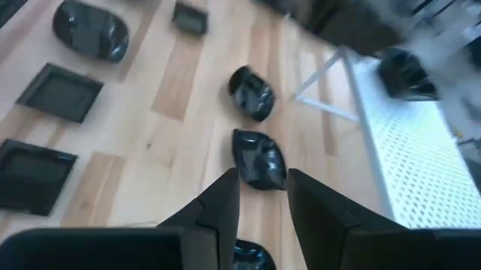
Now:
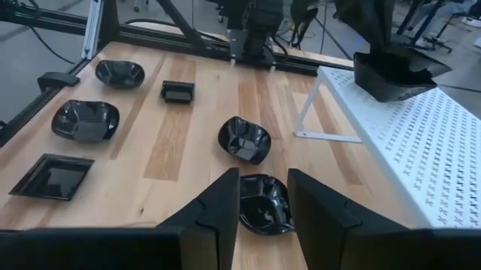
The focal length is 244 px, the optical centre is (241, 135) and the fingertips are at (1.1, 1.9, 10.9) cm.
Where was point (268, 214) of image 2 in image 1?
[260, 172]
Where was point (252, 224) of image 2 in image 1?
[244, 177]
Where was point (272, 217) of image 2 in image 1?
[263, 175]
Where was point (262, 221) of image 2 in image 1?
[253, 176]
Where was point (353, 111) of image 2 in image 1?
[364, 100]
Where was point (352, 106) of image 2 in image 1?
[365, 94]
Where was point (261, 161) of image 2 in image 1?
[262, 120]
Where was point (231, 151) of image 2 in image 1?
[237, 102]
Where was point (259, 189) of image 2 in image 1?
[257, 147]
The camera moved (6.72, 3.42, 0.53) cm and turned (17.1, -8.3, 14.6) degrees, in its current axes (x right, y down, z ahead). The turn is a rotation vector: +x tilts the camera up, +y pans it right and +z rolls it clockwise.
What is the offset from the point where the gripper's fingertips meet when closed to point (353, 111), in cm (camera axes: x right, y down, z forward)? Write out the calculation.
Same point in image 1: (364, 100)
Lens distortion: small
With the camera's turn undone = (364, 100) rotated by (-17.1, 8.3, -14.6) degrees = (404, 136)
Shift in x = 404 - 353 = 51 px
Pixels from centre = 404 - 241 = 163 px
Depth = (focal length * move right - pixels from centre * move ahead) / shift = (244 * 6.72 - 163 * 0.53) / 51 = (1639.68 - 86.39) / 51 = 1553.29 / 51 = 30.5 cm
Right of the camera ≈ 14.1 cm
Down from the camera ≈ -3.1 cm
From the fingertips = (right, down, depth) - fingertips = (14.1, -3.1, 30.5) - (1.1, 1.9, 10.9) = (13.0, -5.0, 19.6) cm
Would the fingertips close on that exact spot? no
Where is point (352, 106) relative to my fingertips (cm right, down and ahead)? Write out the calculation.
Same point in image 1: (365, 94)
Lens distortion: small
With the camera's turn undone = (365, 94) rotated by (-17.1, 8.3, -14.6) degrees = (403, 130)
Shift in x = 403 - 352 = 51 px
Pixels from centre = 403 - 241 = 162 px
Depth = (focal length * move right - pixels from centre * move ahead) / shift = (244 * 6.72 - 162 * 0.53) / 51 = (1639.68 - 85.86) / 51 = 1553.82 / 51 = 30.5 cm
Right of the camera ≈ 14.0 cm
Down from the camera ≈ -3.7 cm
From the fingertips = (right, down, depth) - fingertips = (14.0, -3.7, 30.5) - (1.1, 1.9, 10.9) = (12.9, -5.6, 19.6) cm
Would the fingertips close on that exact spot? no
